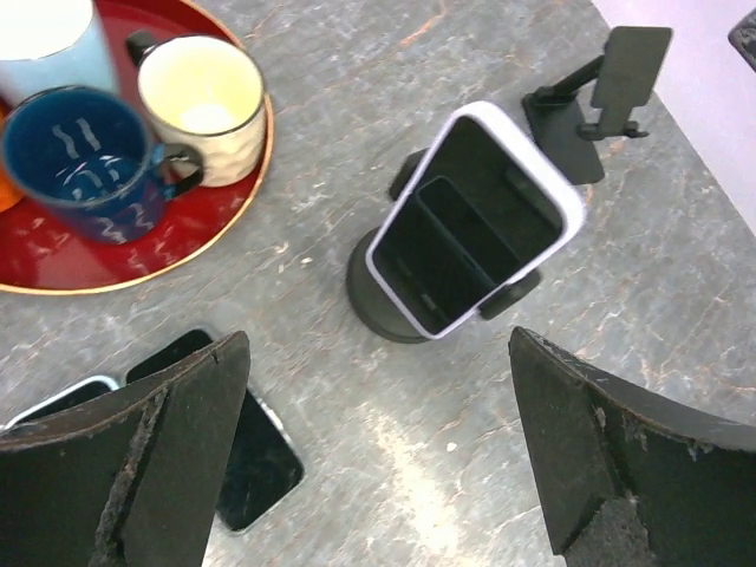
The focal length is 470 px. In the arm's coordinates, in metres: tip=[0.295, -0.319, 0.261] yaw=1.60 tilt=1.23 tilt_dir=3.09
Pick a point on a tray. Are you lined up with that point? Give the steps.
Tray: pixel (49, 260)
Spot straight below the gripper: (311, 408)
Gap right in the image ≈ -0.209 m
Gap up in the image ≈ 0.105 m
Image right, in the arm's axes = (cos(yaw), sin(yaw)) = (cos(1.60), sin(1.60)) = (-0.029, 1.000)
Image up, in the arm's axes = (-sin(yaw), cos(yaw)) = (-1.000, -0.029)
Move = gap right × image right + gap up × image up = -0.209 × (-0.029, 1.000) + 0.105 × (-1.000, -0.029) = (-0.099, -0.212) m
Goal = tip + move = (0.295, -0.319) + (-0.099, -0.212) = (0.196, -0.531) m
Length of the move = √((-0.099)² + (-0.212)²) = 0.234 m
Lined up (within 0.02 m)? 0.234 ≥ 0.02, so no
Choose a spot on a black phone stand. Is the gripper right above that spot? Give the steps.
Black phone stand: pixel (626, 71)
Spot straight below the gripper: (311, 408)
Gap right in the image ≈ 0.255 m
Gap up in the image ≈ 0.288 m
Image right, in the arm's axes = (cos(yaw), sin(yaw)) = (cos(1.60), sin(1.60)) = (-0.029, 1.000)
Image up, in the arm's axes = (-sin(yaw), cos(yaw)) = (-1.000, -0.029)
Move = gap right × image right + gap up × image up = 0.255 × (-0.029, 1.000) + 0.288 × (-1.000, -0.029) = (-0.295, 0.247) m
Goal = tip + move = (0.295, -0.319) + (-0.295, 0.247) = (0.000, -0.072) m
Length of the move = √((-0.295)² + 0.247²) = 0.385 m
Lined up (within 0.02 m)? 0.385 ≥ 0.02, so no
